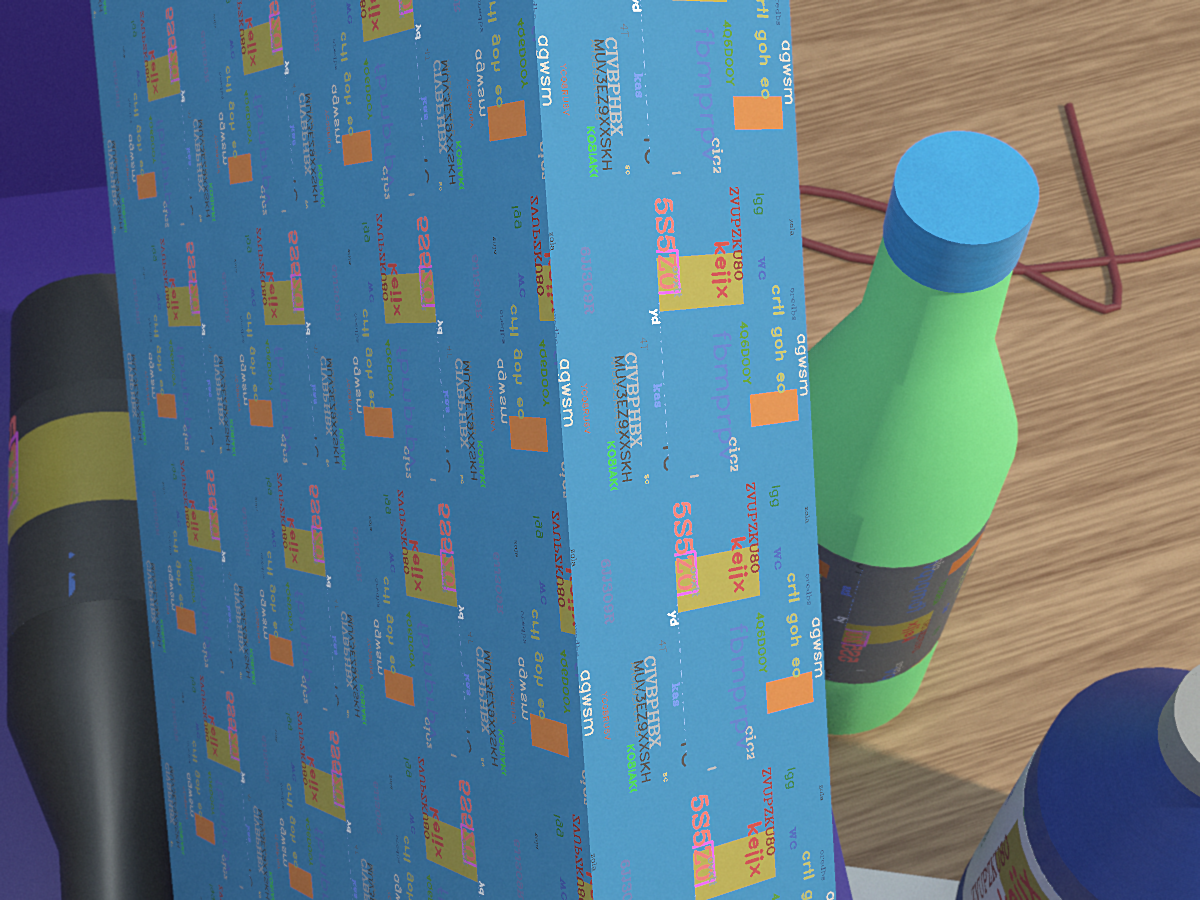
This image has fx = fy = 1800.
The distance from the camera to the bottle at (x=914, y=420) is 42 cm.
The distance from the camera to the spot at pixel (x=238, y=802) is 44 cm.
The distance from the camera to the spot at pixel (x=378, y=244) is 35 cm.
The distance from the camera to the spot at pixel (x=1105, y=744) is 42 cm.
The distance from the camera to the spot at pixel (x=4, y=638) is 57 cm.
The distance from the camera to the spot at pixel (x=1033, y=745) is 56 cm.
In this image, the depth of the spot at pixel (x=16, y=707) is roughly 51 cm.
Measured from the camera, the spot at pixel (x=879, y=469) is 43 cm away.
